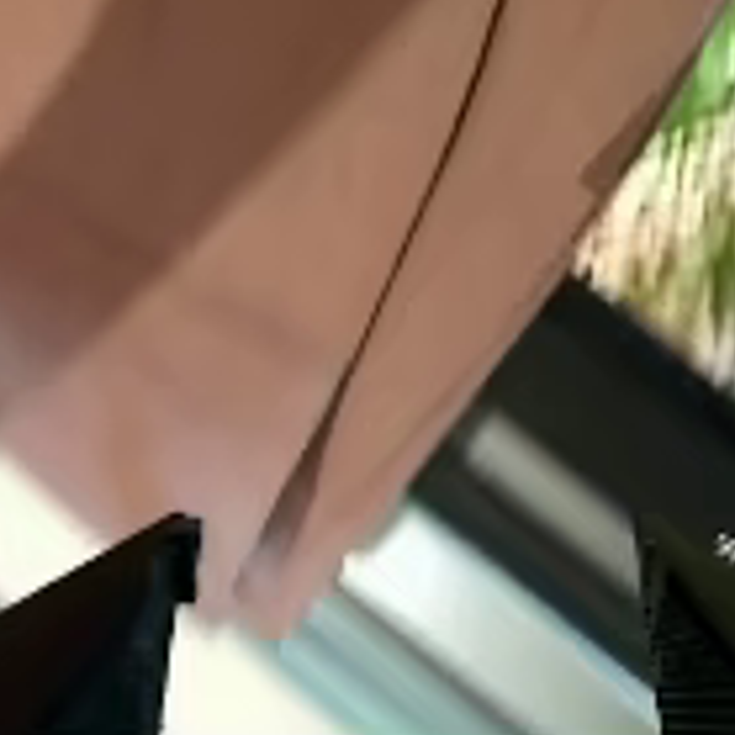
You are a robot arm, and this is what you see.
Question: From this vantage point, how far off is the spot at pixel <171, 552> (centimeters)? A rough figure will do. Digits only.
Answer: 17

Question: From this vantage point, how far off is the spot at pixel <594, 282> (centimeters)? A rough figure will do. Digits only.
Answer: 25

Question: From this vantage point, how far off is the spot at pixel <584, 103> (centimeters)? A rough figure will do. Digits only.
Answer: 24

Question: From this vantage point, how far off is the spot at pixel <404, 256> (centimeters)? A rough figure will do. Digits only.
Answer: 26

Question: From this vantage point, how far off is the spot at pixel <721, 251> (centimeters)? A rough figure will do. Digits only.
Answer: 24

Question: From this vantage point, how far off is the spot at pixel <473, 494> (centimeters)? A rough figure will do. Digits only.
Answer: 27

